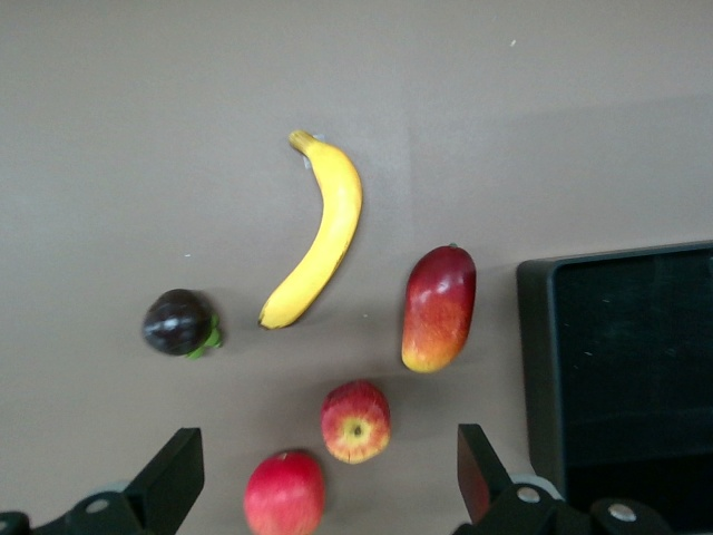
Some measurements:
Which direction, right or left, do you sweep the red-yellow mango to get it farther from the gripper, as the camera sees it? right
In a mirrored copy of the camera image, which side of the red pomegranate would the red-yellow mango appear on: left or right? left
To touch the yellow banana and then the dark purple fruit at <179, 322>, should the gripper travel to the left or right? left
Numbering the items starting from the image's right edge, which gets number 1, the yellow banana or the dark purple fruit at <179, 322>? the yellow banana
Could a small rightward step, from the camera's view, help line the gripper up with the red pomegranate? no
